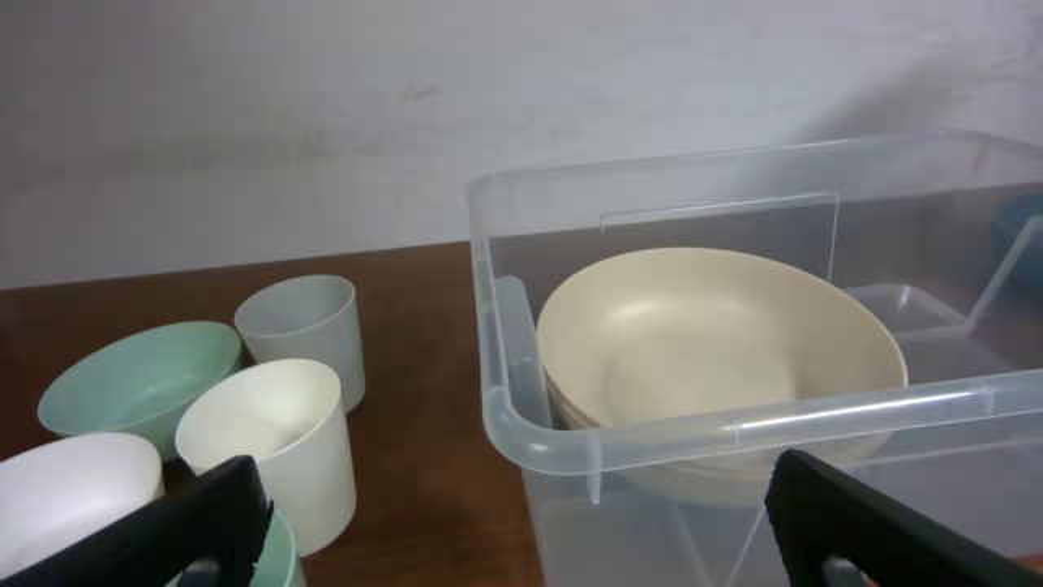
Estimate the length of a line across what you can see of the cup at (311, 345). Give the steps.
Physical span ≈ 6.5 cm
Edge pixels: (251, 352), (358, 340)
Span in pixels = √((358 - 251)² + (352 - 340)²) = 108 px
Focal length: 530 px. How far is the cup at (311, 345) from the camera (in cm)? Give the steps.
Depth = focal length × physical span / span in pixels = 530 × 6.5 / 108 = 31.9 cm
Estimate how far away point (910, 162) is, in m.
0.405
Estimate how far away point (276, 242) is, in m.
0.599
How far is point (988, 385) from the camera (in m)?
0.158
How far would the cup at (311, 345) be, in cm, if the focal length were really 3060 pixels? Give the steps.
Depth = focal length × physical span / span in pixels = 3060 × 6.5 / 108 = 184.2 cm
